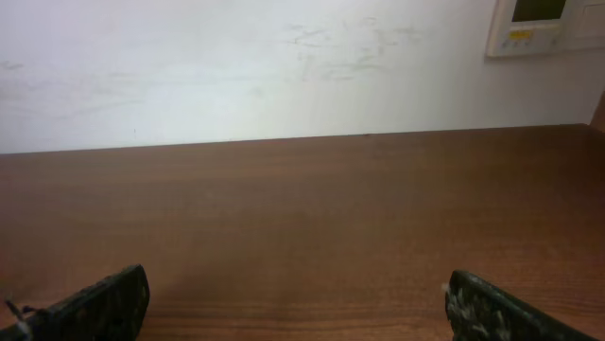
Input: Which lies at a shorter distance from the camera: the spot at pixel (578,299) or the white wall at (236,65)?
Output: The spot at pixel (578,299)
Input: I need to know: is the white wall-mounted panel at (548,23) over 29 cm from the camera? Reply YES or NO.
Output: YES
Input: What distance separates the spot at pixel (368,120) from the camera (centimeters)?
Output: Approximately 62 cm
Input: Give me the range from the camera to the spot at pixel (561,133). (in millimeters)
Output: Approximately 584 mm
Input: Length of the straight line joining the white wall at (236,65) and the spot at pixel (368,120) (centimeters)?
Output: Approximately 27 cm
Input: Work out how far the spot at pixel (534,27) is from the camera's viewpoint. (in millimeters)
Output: Approximately 520 mm
